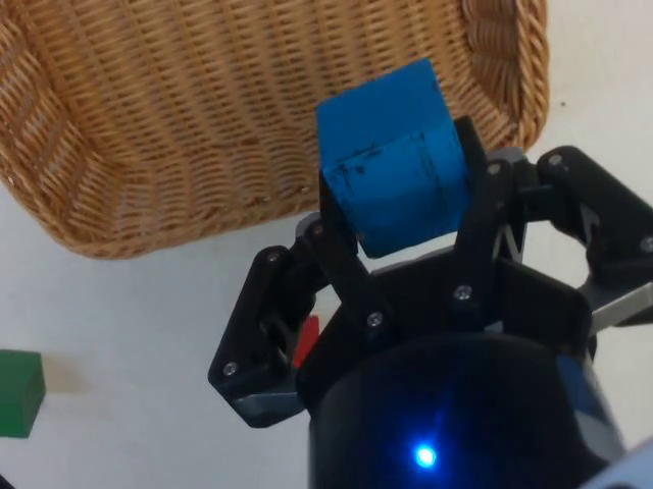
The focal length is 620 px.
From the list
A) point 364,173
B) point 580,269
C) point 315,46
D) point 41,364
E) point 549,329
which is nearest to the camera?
point 549,329

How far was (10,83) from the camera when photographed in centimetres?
34.3

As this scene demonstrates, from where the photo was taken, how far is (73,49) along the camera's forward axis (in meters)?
0.354

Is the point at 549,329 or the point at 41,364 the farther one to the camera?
the point at 41,364

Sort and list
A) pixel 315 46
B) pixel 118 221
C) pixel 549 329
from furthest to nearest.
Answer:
pixel 118 221 → pixel 315 46 → pixel 549 329

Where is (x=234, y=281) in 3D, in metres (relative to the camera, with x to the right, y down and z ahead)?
(-0.072, 0.020, 0.470)

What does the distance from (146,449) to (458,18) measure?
468 mm

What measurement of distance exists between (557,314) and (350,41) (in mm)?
266

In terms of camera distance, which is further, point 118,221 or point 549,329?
point 118,221

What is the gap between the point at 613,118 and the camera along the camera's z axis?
15.73 inches

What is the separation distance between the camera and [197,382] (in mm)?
538

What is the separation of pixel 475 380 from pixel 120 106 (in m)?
0.321

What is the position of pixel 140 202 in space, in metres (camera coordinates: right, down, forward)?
(-0.119, -0.034, 0.392)

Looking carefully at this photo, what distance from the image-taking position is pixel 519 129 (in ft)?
1.108

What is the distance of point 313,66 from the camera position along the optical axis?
1.198 feet

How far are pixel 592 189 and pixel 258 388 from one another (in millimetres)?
102

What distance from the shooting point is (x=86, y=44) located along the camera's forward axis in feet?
1.156

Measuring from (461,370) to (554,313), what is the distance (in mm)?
29

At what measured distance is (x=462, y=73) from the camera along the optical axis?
37.2cm

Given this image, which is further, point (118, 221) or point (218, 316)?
point (218, 316)

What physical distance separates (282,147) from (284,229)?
0.255 ft

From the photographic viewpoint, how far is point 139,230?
38.1cm

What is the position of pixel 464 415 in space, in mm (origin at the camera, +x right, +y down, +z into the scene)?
(24, 28, 109)
